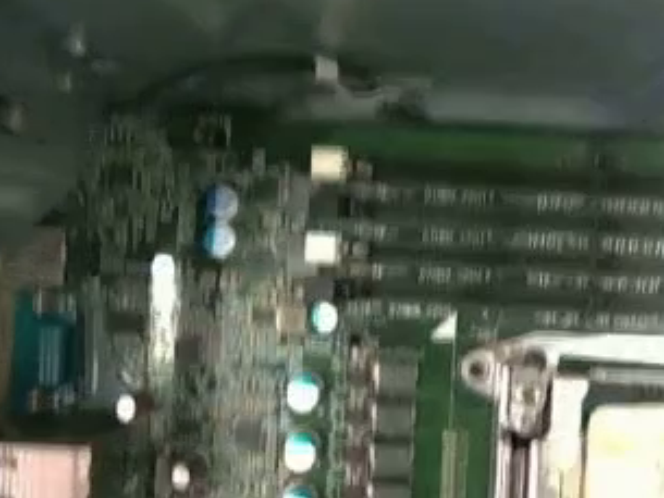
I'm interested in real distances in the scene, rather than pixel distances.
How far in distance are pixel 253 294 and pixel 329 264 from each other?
29 millimetres

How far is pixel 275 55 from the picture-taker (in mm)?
172

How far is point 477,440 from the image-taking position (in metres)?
0.226

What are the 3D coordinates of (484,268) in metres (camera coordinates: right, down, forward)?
(0.040, 0.005, 0.225)

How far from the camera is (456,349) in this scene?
226mm

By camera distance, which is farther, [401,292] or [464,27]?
[401,292]

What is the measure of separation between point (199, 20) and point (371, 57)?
0.042 meters

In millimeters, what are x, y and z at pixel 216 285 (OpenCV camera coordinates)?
(-30, 10, 230)

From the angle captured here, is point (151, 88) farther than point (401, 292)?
No

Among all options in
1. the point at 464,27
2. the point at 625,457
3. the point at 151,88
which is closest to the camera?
the point at 464,27

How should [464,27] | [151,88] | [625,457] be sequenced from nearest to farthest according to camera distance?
[464,27], [151,88], [625,457]

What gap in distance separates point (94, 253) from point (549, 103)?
0.123 m

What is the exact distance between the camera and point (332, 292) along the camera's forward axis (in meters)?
0.209

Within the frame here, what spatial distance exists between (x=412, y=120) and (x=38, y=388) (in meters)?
0.117

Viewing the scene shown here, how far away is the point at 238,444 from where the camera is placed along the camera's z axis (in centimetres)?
22.9

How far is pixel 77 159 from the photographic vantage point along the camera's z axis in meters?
0.181

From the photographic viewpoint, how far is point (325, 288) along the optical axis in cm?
20.9

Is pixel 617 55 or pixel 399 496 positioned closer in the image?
pixel 617 55

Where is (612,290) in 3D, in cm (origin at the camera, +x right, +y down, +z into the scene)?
(7.5, 1.1, 22.3)

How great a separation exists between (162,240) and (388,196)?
6.0 centimetres

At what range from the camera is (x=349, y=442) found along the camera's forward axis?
22.7 cm

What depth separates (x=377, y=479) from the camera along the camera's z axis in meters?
0.221

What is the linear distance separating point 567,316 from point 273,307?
0.255 feet
